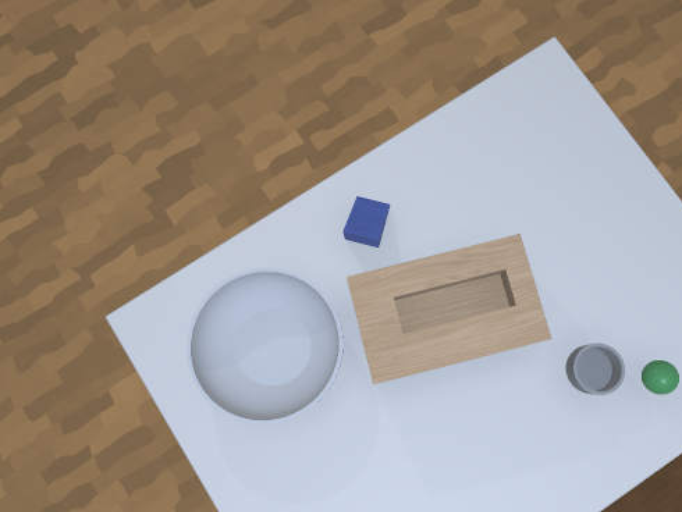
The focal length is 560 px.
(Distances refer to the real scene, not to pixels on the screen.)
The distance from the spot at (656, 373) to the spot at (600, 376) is 6.5 cm.
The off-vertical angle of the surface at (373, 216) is 56 degrees.
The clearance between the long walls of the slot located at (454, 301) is 4.5 cm.
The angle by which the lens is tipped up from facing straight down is 13 degrees.
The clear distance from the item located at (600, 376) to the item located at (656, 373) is 2.7 cm.
